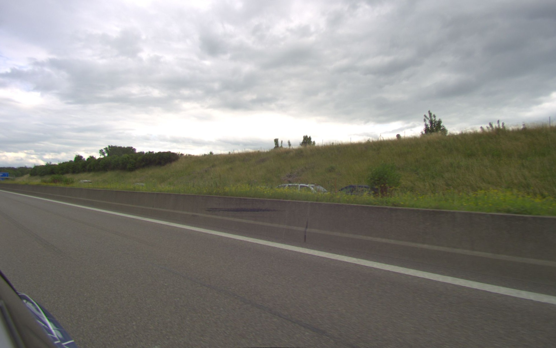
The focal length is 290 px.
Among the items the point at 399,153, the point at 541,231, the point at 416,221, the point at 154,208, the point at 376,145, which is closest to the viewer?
the point at 541,231

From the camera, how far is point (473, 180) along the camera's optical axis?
29407 millimetres

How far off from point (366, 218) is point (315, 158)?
45.0 m

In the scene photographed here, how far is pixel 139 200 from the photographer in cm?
1249

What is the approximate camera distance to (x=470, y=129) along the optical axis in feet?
123

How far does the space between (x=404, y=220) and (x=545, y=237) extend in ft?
6.19

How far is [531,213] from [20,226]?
13110 mm

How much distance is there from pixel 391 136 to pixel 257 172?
24.1m

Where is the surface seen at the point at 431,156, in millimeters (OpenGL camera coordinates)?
(20096, 2065, -36807)

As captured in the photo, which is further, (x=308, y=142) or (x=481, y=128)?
(x=308, y=142)

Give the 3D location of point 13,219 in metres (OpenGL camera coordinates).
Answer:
(-9.93, -1.73, -11.01)

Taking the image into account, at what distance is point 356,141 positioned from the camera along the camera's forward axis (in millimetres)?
48094

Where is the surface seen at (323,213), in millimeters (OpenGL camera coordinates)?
(1104, -886, -6435)

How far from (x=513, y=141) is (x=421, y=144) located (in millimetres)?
9927

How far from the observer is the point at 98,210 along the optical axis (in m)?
14.1

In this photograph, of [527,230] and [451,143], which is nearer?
[527,230]

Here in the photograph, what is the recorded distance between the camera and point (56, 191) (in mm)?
21940

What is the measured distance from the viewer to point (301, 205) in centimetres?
687

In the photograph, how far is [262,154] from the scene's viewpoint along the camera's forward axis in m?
62.3

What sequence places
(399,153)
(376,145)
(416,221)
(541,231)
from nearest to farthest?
(541,231), (416,221), (399,153), (376,145)

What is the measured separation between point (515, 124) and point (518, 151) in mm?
5902

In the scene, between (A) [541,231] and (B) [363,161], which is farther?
(B) [363,161]

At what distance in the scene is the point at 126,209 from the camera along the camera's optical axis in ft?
43.2
